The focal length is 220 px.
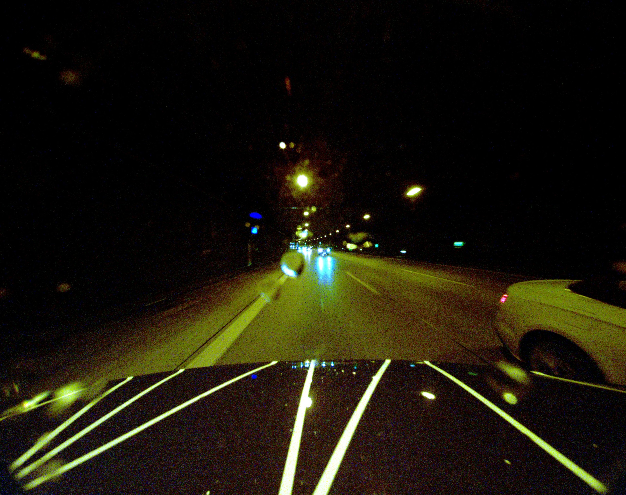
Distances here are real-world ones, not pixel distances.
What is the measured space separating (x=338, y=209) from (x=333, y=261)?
6.41 meters

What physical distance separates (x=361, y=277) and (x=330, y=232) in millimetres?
44933

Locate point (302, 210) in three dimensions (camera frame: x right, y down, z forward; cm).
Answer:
(-109, -373, 2064)

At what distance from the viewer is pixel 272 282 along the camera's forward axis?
35.7 ft

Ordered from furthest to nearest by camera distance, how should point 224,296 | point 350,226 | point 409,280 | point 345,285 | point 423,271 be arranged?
point 350,226
point 423,271
point 409,280
point 345,285
point 224,296

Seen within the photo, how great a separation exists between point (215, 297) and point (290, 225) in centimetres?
2828

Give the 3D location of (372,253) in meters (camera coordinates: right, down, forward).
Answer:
(9.53, 0.63, 36.20)

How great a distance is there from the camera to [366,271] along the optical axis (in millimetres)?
14051

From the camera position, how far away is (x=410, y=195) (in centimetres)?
1456

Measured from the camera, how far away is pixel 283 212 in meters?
22.3

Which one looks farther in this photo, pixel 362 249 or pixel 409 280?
pixel 362 249

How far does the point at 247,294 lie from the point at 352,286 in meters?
4.15

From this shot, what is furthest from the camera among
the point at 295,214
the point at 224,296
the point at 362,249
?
the point at 362,249

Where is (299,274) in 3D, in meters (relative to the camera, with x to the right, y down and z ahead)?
(-0.90, 1.51, 13.42)

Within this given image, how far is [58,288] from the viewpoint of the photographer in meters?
4.51

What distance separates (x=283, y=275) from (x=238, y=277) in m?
2.60

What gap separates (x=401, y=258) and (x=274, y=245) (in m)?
16.9

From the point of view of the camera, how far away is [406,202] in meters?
17.0

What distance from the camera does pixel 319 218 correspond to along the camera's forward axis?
26.5 meters

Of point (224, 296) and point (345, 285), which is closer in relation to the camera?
point (224, 296)

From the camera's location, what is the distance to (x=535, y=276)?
2.39 meters

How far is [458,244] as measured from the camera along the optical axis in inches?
634
